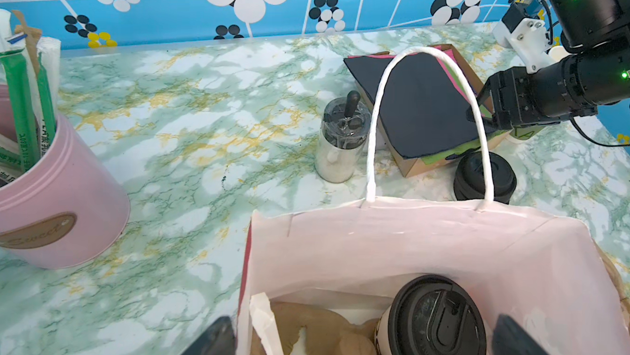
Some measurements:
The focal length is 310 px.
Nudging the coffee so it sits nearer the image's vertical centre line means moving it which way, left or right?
left
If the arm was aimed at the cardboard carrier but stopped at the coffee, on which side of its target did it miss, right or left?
right
